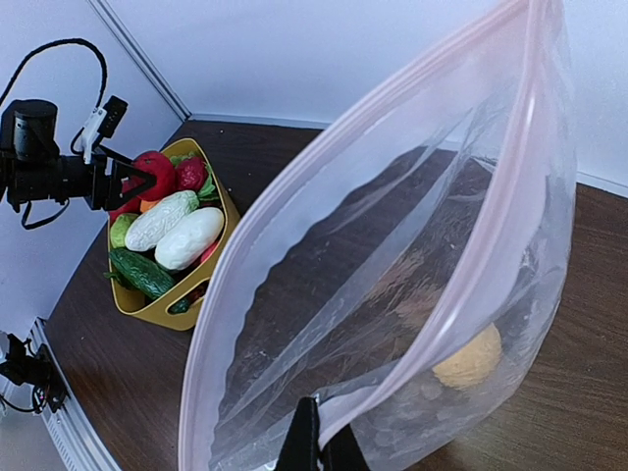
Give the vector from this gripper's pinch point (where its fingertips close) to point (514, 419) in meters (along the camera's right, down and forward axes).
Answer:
(0.206, 0.142, 0.180)

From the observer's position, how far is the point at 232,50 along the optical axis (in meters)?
0.578

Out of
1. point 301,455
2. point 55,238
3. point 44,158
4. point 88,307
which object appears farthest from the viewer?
point 55,238

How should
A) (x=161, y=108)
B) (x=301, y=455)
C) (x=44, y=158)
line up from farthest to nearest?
(x=161, y=108), (x=44, y=158), (x=301, y=455)

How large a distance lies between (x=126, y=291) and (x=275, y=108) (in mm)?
473

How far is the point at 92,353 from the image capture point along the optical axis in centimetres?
52.4

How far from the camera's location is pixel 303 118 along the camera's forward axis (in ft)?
2.154

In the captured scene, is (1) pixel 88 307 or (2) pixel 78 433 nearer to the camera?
(2) pixel 78 433

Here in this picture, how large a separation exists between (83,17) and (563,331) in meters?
1.107

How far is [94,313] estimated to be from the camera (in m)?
0.579

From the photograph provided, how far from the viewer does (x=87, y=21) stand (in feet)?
1.873

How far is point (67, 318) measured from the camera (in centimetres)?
61.1

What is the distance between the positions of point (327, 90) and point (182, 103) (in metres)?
0.525

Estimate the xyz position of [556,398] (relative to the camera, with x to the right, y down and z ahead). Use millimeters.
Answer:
(257, 178, 264)

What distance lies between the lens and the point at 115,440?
0.408 m

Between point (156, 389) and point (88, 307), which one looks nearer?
point (156, 389)

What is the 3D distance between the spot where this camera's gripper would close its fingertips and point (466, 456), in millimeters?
296

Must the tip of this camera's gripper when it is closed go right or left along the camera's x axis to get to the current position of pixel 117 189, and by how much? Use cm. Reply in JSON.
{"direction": "left", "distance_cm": 26.7}

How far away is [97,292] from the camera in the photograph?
611mm

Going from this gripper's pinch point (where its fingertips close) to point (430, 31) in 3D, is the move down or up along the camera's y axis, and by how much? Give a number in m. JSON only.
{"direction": "up", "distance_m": 0.316}

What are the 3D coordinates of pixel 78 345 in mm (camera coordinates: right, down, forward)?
(-506, 237, 549)

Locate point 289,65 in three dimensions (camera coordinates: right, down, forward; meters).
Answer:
(-0.052, -0.302, 0.545)

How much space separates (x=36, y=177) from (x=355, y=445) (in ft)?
1.444

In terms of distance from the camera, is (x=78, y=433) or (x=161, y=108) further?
(x=161, y=108)

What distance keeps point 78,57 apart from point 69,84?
0.242 feet

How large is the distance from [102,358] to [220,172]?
0.444m

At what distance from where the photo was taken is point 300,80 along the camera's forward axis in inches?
22.38
